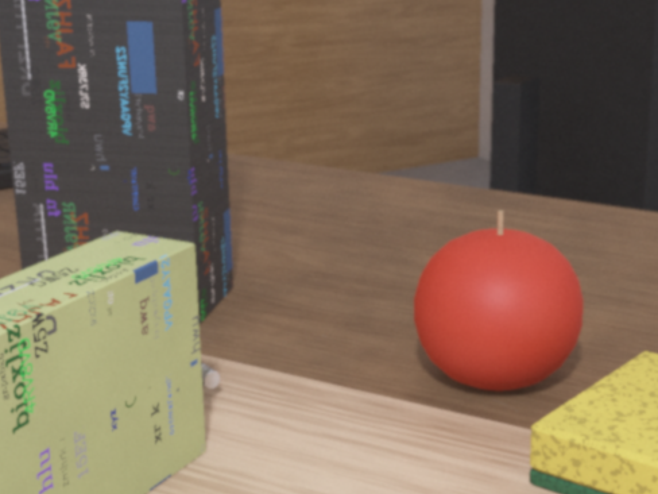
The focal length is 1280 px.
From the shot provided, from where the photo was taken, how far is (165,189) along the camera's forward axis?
0.62 m

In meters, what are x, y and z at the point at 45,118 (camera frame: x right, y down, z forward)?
(-0.135, -0.061, 0.622)

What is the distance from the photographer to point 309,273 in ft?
2.34

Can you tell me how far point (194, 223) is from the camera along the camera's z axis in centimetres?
62.3

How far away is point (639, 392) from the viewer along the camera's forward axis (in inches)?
19.14

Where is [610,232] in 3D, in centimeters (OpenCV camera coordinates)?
(17.3, -0.9, 77.9)

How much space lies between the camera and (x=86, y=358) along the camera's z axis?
429 mm

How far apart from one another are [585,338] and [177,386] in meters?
0.23

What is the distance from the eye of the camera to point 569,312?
0.53 m

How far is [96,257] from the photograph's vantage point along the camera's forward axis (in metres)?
0.46

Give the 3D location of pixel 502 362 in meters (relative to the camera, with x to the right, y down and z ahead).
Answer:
(0.071, 0.048, 0.524)

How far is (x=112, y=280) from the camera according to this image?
0.44m

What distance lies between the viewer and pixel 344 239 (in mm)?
774
